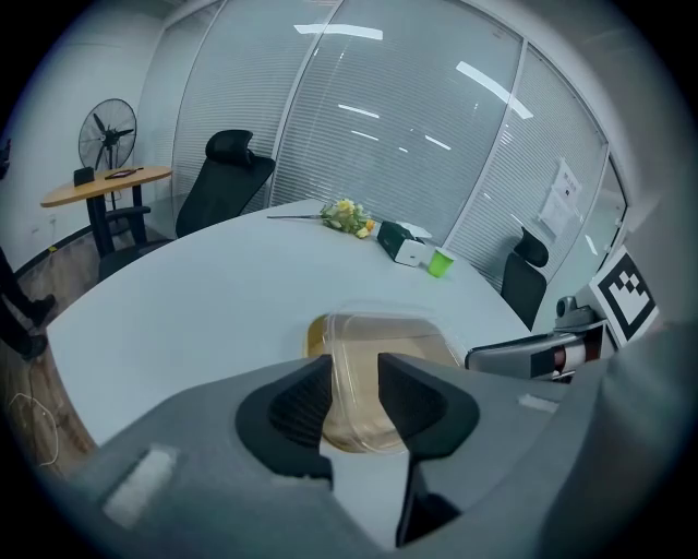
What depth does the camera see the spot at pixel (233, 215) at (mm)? It's about 620 millimeters away.
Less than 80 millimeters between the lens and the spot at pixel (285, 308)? no
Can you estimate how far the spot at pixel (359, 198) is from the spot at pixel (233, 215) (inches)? It's about 24.3 inches.
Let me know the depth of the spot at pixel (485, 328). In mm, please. Looks like 323 millimeters.
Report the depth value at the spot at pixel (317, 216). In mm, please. The depth is 498 millimeters.
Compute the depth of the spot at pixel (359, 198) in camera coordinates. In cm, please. Around 82.1 centimeters.
